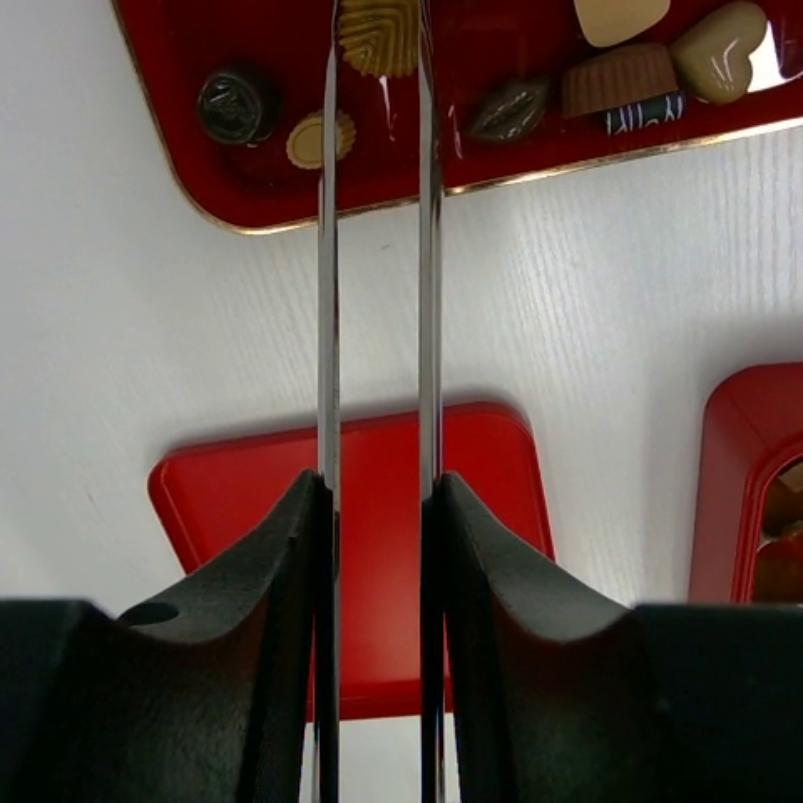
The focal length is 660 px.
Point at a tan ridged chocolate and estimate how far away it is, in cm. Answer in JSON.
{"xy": [633, 74], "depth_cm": 20.3}
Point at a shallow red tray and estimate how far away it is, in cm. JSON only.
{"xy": [773, 414], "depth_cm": 23.4}
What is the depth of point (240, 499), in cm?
32.5
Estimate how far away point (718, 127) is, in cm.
21.1
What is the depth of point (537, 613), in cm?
7.2
